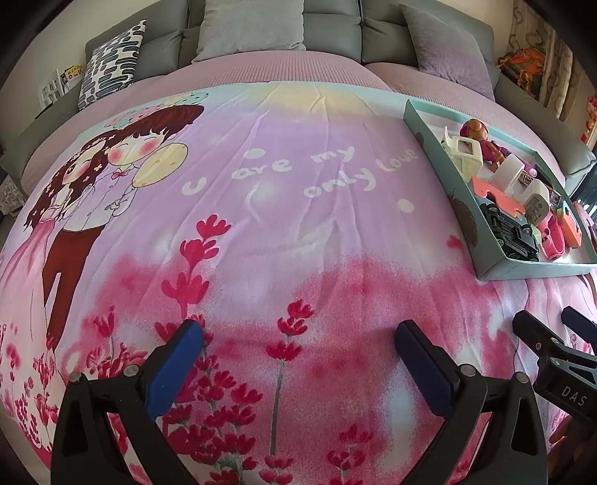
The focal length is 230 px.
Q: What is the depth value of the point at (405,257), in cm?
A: 13.0 cm
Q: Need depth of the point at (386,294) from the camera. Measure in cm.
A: 11.8 cm
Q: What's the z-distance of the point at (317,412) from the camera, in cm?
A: 8.6 cm
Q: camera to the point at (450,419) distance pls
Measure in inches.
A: 1.7 in
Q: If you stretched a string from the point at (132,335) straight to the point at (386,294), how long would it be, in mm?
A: 146 mm
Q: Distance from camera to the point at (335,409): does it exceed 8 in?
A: no
